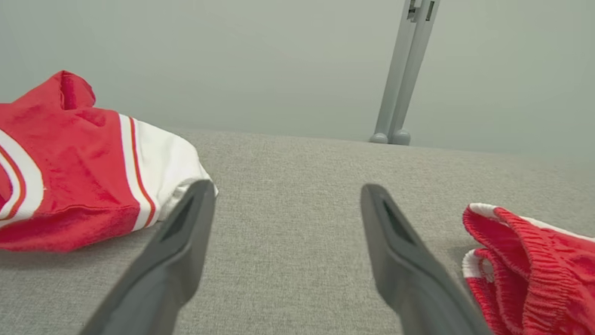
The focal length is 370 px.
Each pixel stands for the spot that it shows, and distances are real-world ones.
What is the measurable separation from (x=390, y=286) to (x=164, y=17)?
0.668 meters

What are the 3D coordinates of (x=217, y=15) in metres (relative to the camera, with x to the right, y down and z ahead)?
(-0.138, -0.264, 0.633)

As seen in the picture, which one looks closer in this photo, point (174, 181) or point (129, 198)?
point (129, 198)

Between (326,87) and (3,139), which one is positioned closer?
(3,139)

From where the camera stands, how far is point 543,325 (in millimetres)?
191

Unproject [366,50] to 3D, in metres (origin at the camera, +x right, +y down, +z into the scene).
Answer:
(0.125, -0.214, 0.685)

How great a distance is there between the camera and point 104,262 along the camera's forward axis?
233 mm

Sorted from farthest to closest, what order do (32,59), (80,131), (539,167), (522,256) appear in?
(32,59), (539,167), (80,131), (522,256)

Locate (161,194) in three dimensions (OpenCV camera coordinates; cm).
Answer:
(-9.8, 1.9, 25.9)

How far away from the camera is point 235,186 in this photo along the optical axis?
1.052 feet

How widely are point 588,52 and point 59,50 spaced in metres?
1.002

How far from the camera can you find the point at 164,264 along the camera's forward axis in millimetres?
75

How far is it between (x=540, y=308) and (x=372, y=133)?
60.0cm

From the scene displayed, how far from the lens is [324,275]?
0.245m

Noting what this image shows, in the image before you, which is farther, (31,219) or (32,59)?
(32,59)

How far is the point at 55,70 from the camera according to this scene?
2.152 ft

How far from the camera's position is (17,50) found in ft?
2.075

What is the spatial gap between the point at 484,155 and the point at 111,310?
47.5cm

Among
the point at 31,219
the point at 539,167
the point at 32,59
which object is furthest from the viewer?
the point at 32,59

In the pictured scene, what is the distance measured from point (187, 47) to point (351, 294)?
56.6cm

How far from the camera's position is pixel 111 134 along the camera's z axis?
0.864 ft

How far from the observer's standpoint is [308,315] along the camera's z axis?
218 millimetres

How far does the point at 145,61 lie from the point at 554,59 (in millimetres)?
783
